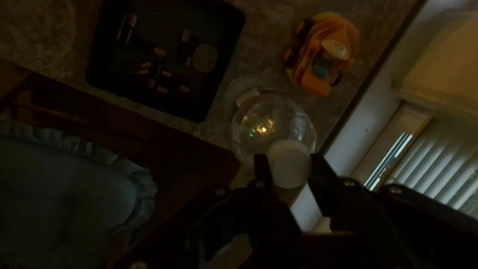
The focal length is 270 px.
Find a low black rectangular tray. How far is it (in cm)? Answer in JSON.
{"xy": [157, 18], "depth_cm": 38.7}
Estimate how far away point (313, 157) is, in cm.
16.3
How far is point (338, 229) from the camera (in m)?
0.123
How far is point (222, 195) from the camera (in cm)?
11.7
